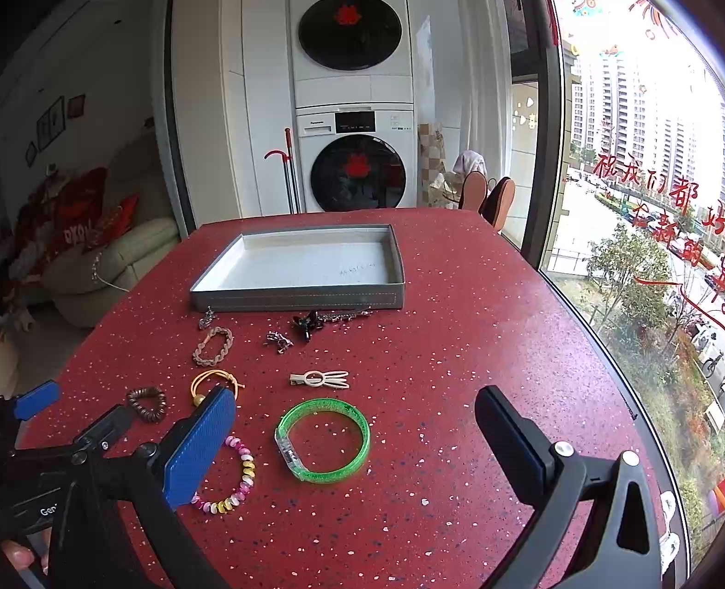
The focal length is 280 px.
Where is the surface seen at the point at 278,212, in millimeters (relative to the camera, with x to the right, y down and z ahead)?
(-469, -469, 1511)

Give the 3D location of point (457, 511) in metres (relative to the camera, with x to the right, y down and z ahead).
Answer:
(0.070, 0.153, 0.150)

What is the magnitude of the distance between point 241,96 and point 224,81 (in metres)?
0.244

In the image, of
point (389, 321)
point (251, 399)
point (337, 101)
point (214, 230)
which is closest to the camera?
point (251, 399)

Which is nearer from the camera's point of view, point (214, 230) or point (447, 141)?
point (214, 230)

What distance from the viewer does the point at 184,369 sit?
270 mm

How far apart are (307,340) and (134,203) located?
1.668m

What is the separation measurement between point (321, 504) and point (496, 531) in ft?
0.427

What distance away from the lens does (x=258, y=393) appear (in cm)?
24.9

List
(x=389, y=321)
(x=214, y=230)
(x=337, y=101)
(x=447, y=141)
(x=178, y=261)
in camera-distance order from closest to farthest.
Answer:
(x=389, y=321)
(x=178, y=261)
(x=214, y=230)
(x=337, y=101)
(x=447, y=141)

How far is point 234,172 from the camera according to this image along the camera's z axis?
1.098 metres

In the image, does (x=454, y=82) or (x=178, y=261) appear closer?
(x=178, y=261)

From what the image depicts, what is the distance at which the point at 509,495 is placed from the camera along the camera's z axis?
0.502 feet

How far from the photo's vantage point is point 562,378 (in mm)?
238

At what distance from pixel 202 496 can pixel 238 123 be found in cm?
145.9

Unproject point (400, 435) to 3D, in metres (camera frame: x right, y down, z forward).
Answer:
(0.031, 0.115, 0.210)

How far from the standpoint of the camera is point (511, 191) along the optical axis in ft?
3.283

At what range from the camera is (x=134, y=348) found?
0.297 meters

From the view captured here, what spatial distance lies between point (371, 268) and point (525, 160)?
1.435 meters

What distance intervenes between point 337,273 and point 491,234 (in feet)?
1.162

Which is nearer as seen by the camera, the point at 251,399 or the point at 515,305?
the point at 251,399

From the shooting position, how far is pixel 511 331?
12.06 inches

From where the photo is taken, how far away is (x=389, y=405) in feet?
0.777
